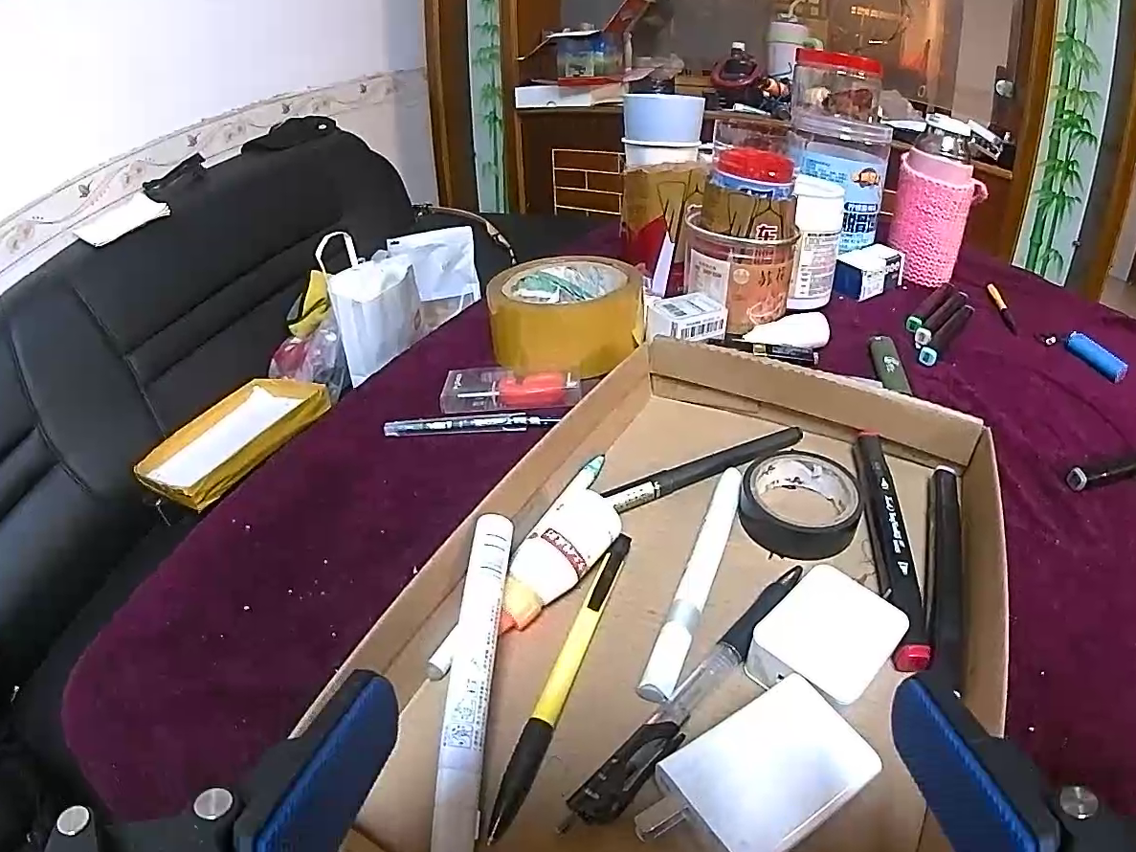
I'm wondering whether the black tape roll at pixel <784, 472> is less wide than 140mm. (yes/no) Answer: Yes
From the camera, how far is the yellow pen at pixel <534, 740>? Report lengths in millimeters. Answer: Somewhere near 191mm.
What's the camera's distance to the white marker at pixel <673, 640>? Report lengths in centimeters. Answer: Approximately 21.7cm.
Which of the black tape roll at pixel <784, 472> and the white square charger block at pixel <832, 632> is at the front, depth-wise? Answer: The white square charger block is closer.
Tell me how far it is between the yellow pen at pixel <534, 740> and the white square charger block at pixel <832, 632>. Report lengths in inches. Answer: ~4.4in
